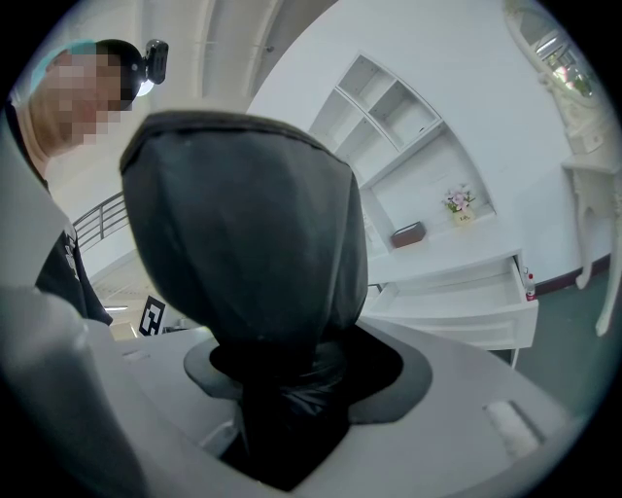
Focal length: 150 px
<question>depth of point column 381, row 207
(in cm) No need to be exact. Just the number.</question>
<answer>108</answer>
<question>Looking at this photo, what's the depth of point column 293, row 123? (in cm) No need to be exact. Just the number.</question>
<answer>131</answer>
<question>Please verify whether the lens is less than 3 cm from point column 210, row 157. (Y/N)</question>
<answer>N</answer>
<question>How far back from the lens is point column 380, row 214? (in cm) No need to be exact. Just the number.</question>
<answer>104</answer>
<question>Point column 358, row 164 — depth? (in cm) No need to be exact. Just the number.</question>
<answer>107</answer>
